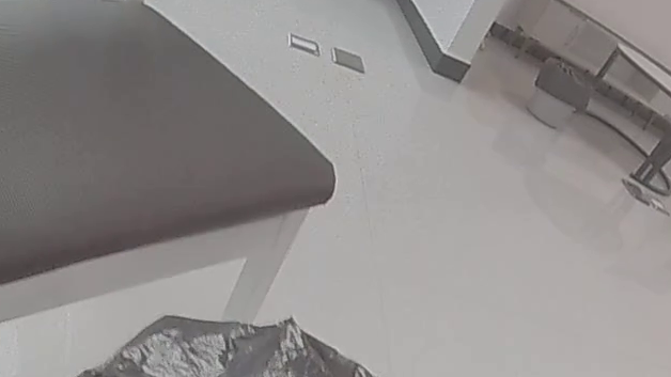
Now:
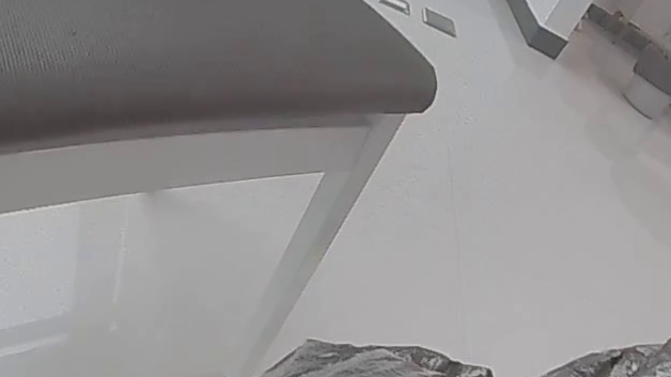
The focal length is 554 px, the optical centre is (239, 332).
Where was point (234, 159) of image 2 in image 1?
[176, 260]
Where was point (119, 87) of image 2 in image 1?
[86, 229]
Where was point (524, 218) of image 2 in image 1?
[439, 243]
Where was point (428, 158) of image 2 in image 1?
[348, 192]
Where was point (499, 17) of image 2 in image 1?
[405, 45]
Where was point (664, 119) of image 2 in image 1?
[569, 126]
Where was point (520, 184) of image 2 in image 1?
[434, 210]
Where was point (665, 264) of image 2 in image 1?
[576, 268]
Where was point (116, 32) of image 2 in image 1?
[77, 178]
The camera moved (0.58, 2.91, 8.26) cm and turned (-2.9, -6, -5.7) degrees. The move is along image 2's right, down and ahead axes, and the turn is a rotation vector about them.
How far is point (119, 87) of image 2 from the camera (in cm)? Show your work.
Same point in image 1: (86, 229)
Lens distortion: too large to triangulate
Depth ≈ 24.1 cm
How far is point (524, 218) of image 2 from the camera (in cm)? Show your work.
Same point in image 1: (439, 243)
Lens distortion: too large to triangulate
Depth ≈ 110.2 cm
